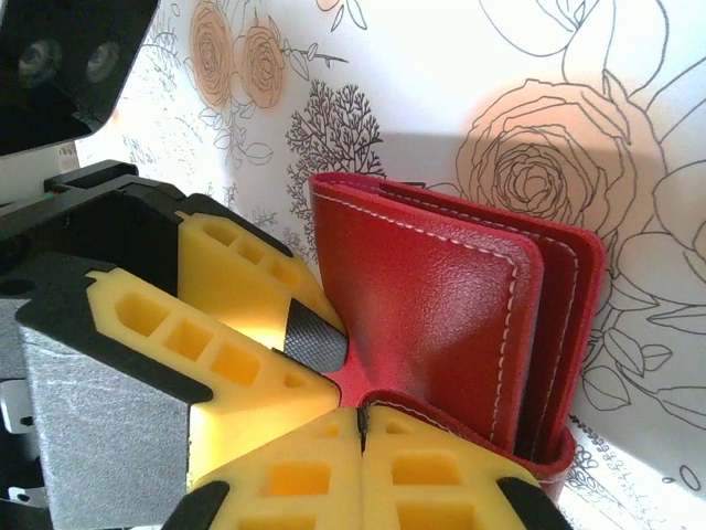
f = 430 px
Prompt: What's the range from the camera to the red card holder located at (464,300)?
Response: About 8.0 centimetres.

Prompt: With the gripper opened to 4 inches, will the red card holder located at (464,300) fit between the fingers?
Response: yes

